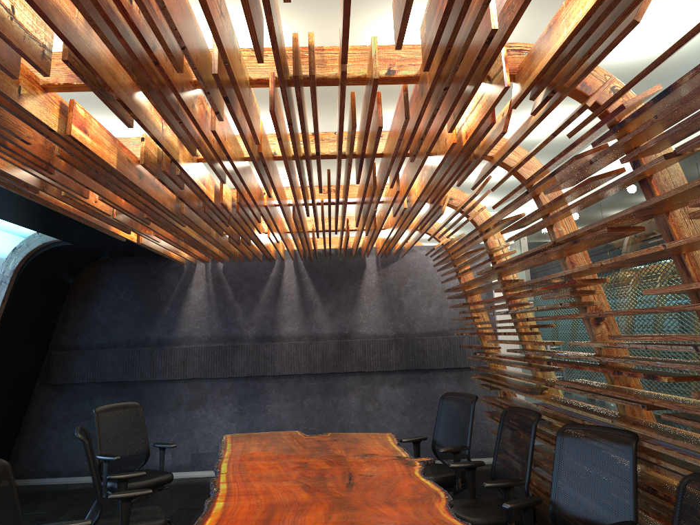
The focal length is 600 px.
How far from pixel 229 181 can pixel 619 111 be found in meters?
4.92

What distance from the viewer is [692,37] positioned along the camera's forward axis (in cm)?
200

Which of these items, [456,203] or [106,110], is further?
[456,203]

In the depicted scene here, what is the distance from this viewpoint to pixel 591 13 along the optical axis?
208cm

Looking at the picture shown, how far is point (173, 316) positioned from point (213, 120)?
6339 millimetres

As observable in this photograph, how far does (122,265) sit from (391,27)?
6.94m

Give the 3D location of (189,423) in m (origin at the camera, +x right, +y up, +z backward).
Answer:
(-2.25, -2.23, -8.90)

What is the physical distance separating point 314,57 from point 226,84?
0.45 meters

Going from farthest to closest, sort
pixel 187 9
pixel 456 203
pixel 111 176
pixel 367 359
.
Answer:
pixel 367 359
pixel 456 203
pixel 111 176
pixel 187 9

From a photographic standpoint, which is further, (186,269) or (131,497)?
(186,269)

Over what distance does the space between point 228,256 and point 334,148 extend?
432 cm

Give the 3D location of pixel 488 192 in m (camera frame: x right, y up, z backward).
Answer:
(1.18, 0.59, -5.10)

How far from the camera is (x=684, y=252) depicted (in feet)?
9.45

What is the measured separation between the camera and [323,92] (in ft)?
14.2

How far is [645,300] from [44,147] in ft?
15.9

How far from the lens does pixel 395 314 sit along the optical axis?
916 cm

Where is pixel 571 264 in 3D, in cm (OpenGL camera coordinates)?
(155, -1, -428)

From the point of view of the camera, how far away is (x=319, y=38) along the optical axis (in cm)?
348

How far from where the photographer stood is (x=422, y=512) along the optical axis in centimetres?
374

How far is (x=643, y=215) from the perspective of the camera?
9.75 ft

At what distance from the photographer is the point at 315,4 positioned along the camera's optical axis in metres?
3.10

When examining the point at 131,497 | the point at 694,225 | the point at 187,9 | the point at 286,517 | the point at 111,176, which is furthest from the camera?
the point at 131,497

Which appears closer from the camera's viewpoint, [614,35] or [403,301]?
[614,35]
